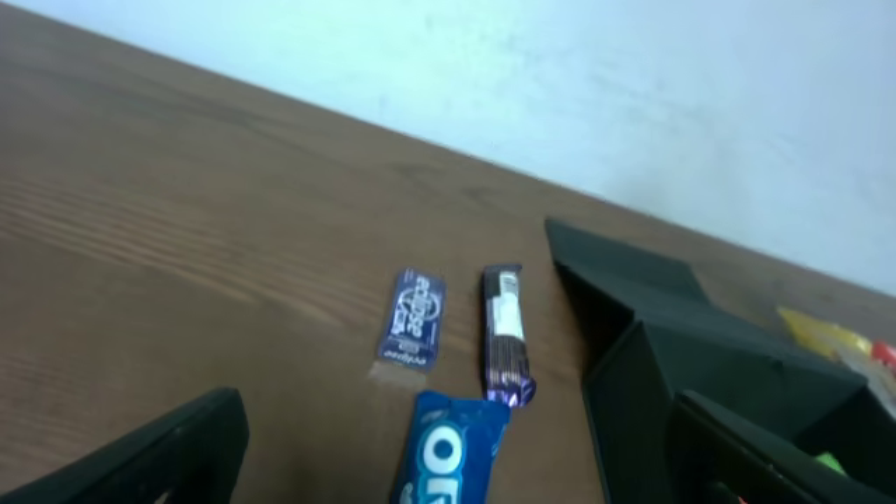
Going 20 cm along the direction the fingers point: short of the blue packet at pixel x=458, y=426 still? no
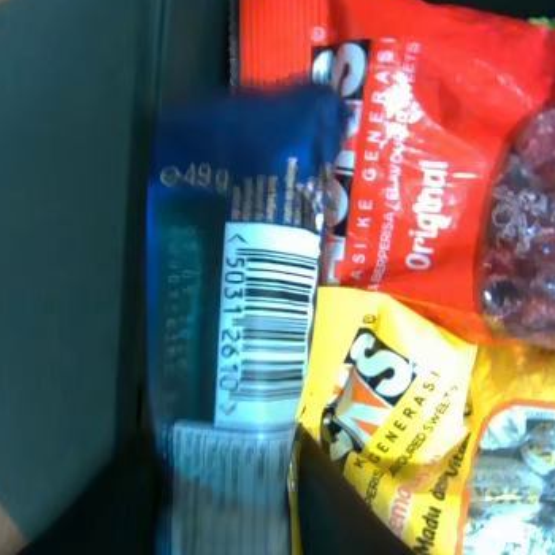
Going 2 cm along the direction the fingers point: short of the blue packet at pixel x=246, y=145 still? no
